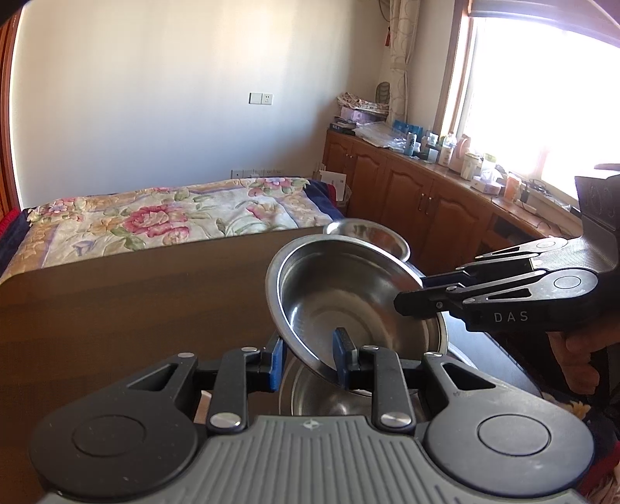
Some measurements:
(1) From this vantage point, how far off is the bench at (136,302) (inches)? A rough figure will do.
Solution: About 12 in
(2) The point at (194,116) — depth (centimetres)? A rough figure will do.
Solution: About 166 cm
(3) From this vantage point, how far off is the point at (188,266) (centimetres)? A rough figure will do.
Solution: About 37 cm
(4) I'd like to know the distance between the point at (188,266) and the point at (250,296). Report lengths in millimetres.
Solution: About 104 mm
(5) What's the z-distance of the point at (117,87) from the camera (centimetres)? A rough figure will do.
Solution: About 127 cm
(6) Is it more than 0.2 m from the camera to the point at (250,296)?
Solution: Yes
